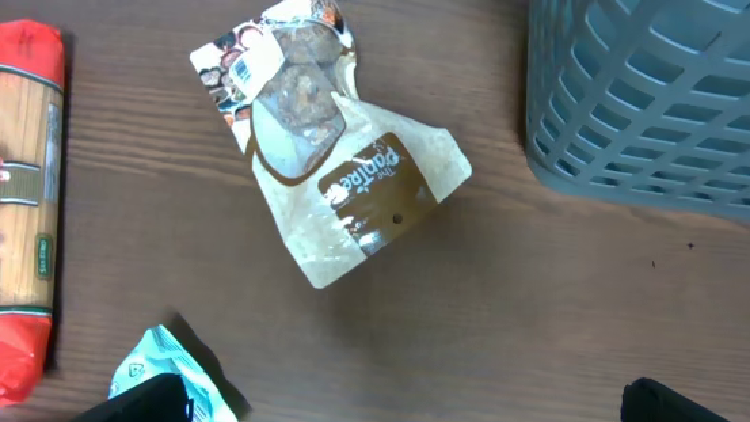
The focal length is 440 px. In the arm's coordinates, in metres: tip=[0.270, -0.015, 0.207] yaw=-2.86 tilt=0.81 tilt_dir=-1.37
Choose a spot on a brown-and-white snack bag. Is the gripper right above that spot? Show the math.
Brown-and-white snack bag: pixel (331, 162)
Going straight down, the gripper lands at: (378, 404)
Offset right in the picture ~ -0.039 m
Offset up in the picture ~ 0.164 m
Picture right, in the arm's axes = (cos(yaw), sin(yaw)) = (cos(-2.86), sin(-2.86)) = (-0.961, -0.278)
Picture up, in the arm's axes = (-sin(yaw), cos(yaw)) = (0.278, -0.961)
Move = offset right * picture right + offset up * picture up = -0.039 * (-0.961, -0.278) + 0.164 * (0.278, -0.961) = (0.083, -0.147) m
New position = tip + move = (0.270, -0.015) + (0.083, -0.147) = (0.353, -0.162) m
Distance to move = sqrt(0.083**2 + (-0.147)**2) = 0.169 m
Lined up (within 0.02 m)? 0.169 >= 0.02, so no
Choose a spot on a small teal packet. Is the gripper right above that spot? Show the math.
Small teal packet: pixel (209, 410)
Going straight down, the gripper lands at: (378, 404)
Offset right in the picture ~ -0.105 m
Offset up in the picture ~ -0.005 m
Picture right, in the arm's axes = (cos(yaw), sin(yaw)) = (cos(-2.86), sin(-2.86)) = (-0.961, -0.278)
Picture up, in the arm's axes = (-sin(yaw), cos(yaw)) = (0.278, -0.961)
Move = offset right * picture right + offset up * picture up = -0.105 * (-0.961, -0.278) + (-0.005) * (0.278, -0.961) = (0.100, 0.034) m
New position = tip + move = (0.270, -0.015) + (0.100, 0.034) = (0.370, 0.019) m
Distance to move = sqrt(0.100**2 + 0.034**2) = 0.106 m
Lined up (within 0.02 m)? 0.106 >= 0.02, so no
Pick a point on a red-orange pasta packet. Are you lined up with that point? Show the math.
Red-orange pasta packet: pixel (10, 204)
Going straight down, the gripper lands at: (378, 404)
Offset right in the picture ~ -0.254 m
Offset up in the picture ~ 0.126 m
Picture right, in the arm's axes = (cos(yaw), sin(yaw)) = (cos(-2.86), sin(-2.86)) = (-0.961, -0.278)
Picture up, in the arm's axes = (-sin(yaw), cos(yaw)) = (0.278, -0.961)
Move = offset right * picture right + offset up * picture up = -0.254 * (-0.961, -0.278) + 0.126 * (0.278, -0.961) = (0.279, -0.050) m
New position = tip + move = (0.270, -0.015) + (0.279, -0.050) = (0.549, -0.065) m
Distance to move = sqrt(0.279**2 + (-0.050)**2) = 0.283 m
Lined up (within 0.02 m)? 0.283 >= 0.02, so no
